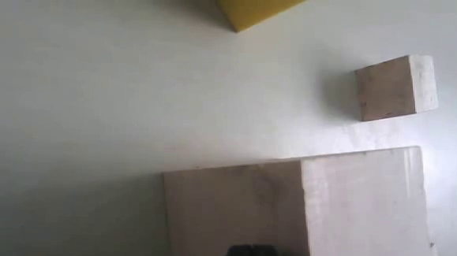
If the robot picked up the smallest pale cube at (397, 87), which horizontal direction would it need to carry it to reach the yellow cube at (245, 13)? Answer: left
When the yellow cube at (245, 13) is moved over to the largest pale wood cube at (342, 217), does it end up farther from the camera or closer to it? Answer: closer
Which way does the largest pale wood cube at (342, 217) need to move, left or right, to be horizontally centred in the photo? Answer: left
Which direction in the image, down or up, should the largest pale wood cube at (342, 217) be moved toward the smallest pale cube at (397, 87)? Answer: up
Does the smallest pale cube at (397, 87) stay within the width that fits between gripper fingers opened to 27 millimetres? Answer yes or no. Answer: No
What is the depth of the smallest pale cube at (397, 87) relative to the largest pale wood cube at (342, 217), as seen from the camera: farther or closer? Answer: farther
